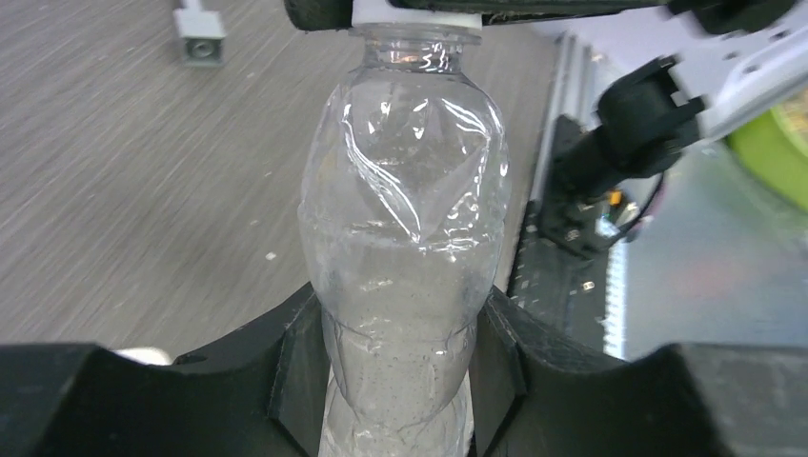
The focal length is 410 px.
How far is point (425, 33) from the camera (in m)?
0.088
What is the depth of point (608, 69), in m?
0.643
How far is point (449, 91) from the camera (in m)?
0.090
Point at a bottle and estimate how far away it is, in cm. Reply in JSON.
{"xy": [402, 208], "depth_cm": 8.9}
